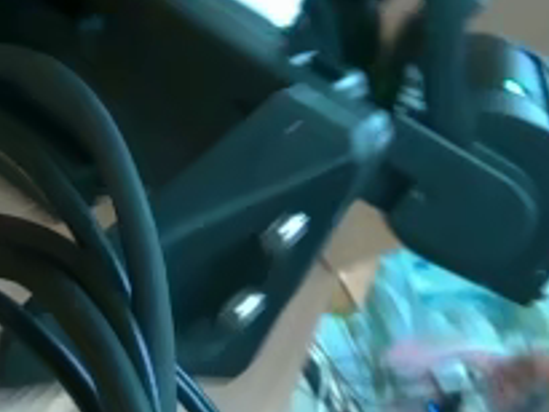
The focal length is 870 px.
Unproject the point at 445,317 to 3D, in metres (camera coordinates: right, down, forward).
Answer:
(0.473, 0.310, 2.559)

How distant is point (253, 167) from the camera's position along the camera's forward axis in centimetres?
15.7

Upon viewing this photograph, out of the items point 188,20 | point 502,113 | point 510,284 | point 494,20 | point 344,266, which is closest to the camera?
point 188,20

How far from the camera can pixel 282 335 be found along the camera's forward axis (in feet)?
2.64

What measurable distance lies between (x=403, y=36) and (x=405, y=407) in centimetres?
248.2

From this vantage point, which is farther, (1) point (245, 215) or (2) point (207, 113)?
(2) point (207, 113)

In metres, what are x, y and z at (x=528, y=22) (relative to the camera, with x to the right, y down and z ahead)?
(0.231, -0.170, 0.827)

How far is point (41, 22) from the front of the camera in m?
0.21

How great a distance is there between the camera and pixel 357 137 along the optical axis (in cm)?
16.6

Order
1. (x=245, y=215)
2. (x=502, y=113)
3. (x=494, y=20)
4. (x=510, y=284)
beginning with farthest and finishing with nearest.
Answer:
(x=494, y=20), (x=510, y=284), (x=502, y=113), (x=245, y=215)

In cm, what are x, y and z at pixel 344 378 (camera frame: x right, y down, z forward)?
(19.6, 50.8, 265.4)

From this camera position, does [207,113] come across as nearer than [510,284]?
Yes

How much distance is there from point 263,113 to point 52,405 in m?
0.40

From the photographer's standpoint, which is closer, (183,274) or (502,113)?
(183,274)

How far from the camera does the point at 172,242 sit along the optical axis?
5.86 inches

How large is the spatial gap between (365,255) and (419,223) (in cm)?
69.6

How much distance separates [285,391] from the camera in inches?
30.26

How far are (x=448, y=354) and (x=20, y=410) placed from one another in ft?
7.21

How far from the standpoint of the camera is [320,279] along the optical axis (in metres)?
0.93

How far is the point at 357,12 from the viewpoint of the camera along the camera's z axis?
266 millimetres

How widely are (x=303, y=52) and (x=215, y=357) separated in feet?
0.22

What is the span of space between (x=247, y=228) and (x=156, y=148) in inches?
1.67

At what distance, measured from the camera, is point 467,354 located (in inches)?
100.56
